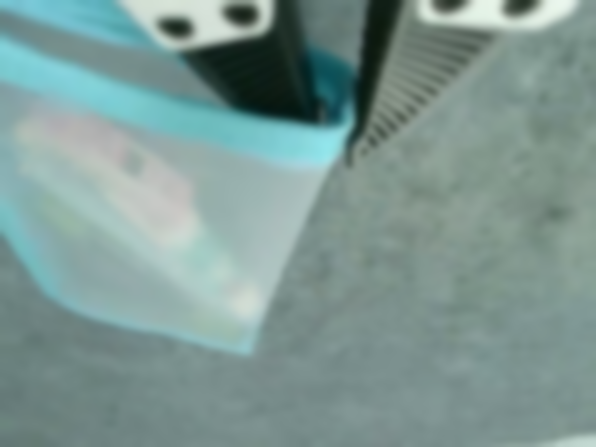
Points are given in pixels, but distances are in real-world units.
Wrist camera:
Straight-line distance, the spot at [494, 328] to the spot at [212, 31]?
9.6 in.
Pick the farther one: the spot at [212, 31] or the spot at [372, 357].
The spot at [372, 357].
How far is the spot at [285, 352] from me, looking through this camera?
10.0 in.
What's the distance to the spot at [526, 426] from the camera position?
11.7 in.
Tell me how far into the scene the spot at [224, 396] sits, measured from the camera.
10.5 in.
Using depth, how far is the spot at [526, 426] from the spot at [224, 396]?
8.4 in.
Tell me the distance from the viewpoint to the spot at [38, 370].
9.9 in.
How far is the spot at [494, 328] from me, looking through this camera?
10.0 in.
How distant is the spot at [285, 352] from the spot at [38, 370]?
5.8 in.
